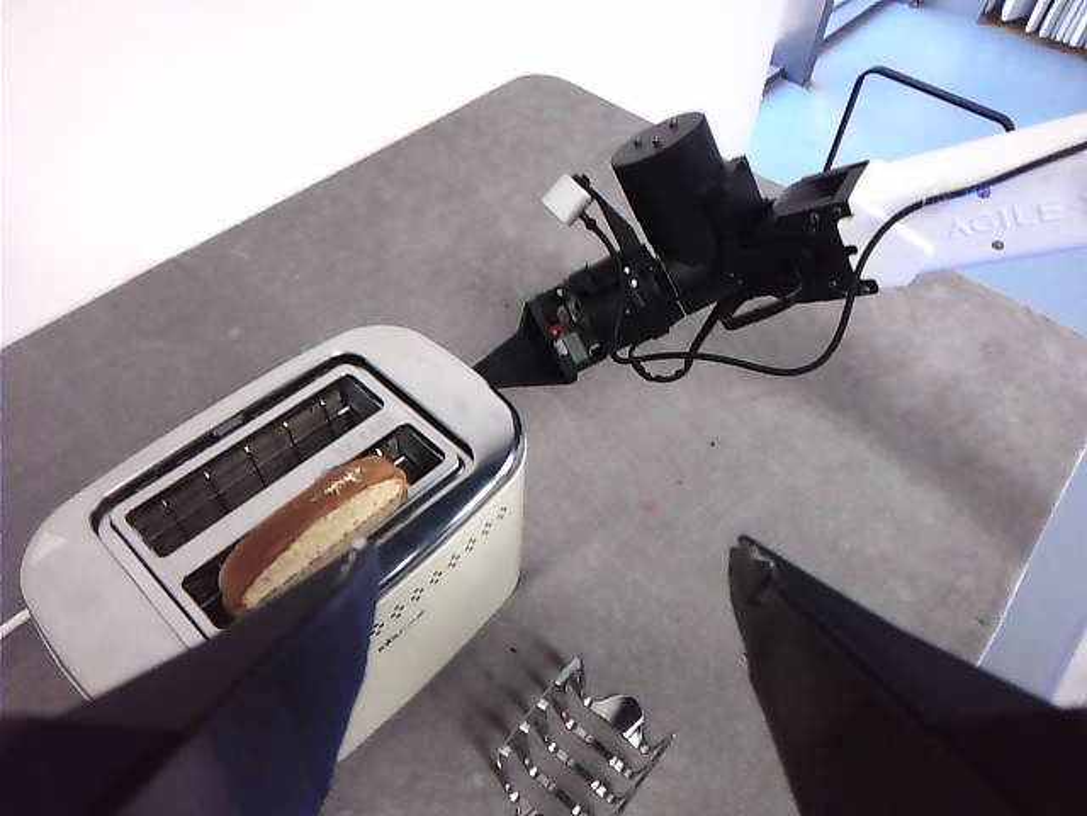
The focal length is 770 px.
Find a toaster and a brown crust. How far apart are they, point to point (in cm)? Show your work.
Toaster: at (119, 578), depth ≈ 37.2 cm
Brown crust: at (360, 475), depth ≈ 38.1 cm
Offset in the image plane ≈ 12.3 cm
Depth offset = 38.1 - 37.2 = 0.9 cm
Straight-line distance = sqrt(offset in the image plane^2 + depth offset^2) = sqrt(12.3^2 + 0.9^2) = 12.3 cm
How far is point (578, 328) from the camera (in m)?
0.529
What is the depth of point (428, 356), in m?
0.471
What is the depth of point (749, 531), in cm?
61.3
